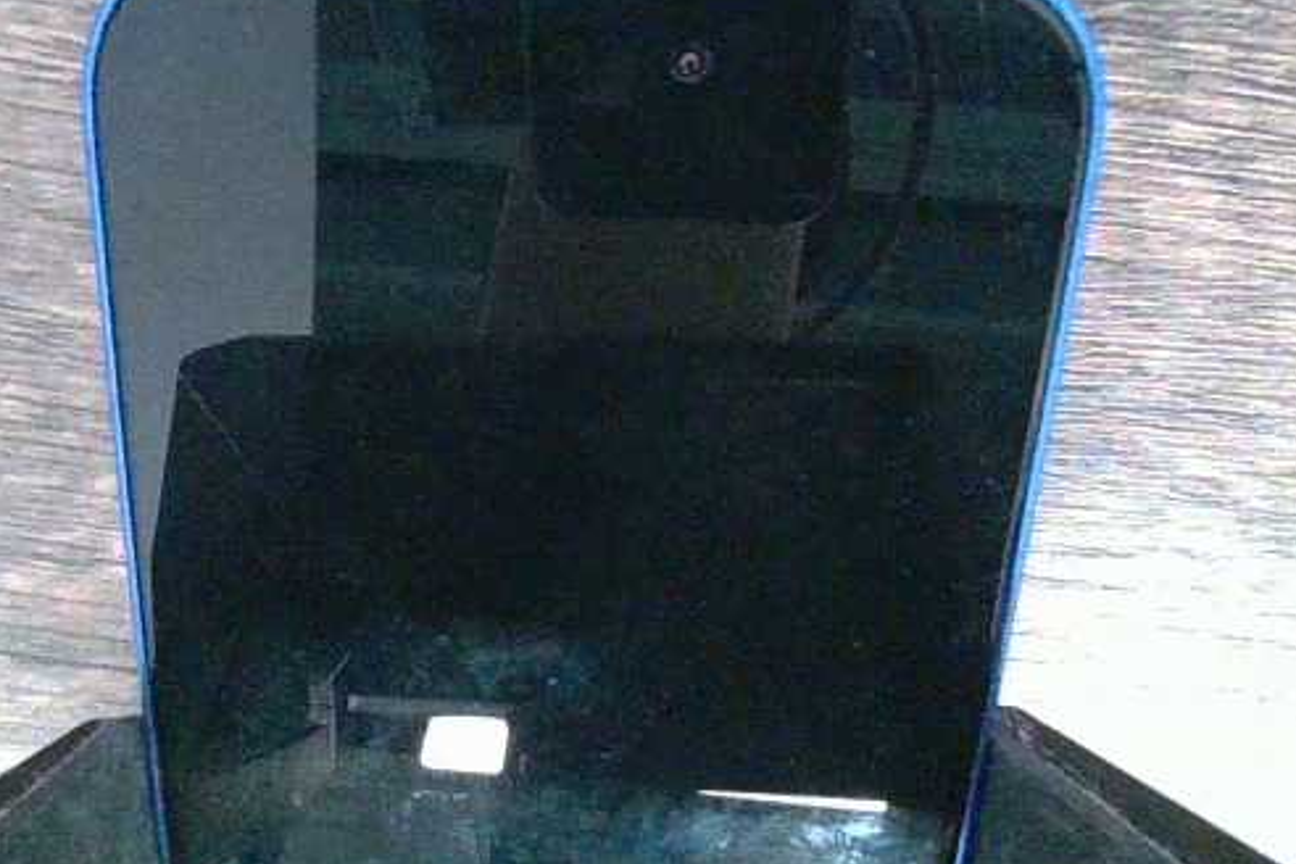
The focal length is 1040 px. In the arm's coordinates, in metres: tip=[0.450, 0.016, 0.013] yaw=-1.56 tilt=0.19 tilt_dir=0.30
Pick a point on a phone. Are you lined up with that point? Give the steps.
Phone: at (586, 296)
Spot straight below the gripper: (554, 774)
Gap right in the image ≈ 0.002 m
Gap up in the image ≈ 0.045 m
Image right, in the arm's axes = (cos(yaw), sin(yaw)) = (cos(-1.56), sin(-1.56)) = (0.011, -1.000)
Image up, in the arm's axes = (-sin(yaw), cos(yaw)) = (1.000, 0.011)
Move = gap right × image right + gap up × image up = 0.002 × (0.011, -1.000) + 0.045 × (1.000, 0.011) = (0.045, -0.002) m
Target = tip + move = (0.450, 0.016) + (0.045, -0.002) = (0.495, 0.014) m
Distance to move = √(0.045² + (-0.002)²) = 0.045 m
Lined up (within 0.02 m)? 0.045 ≥ 0.02, so no
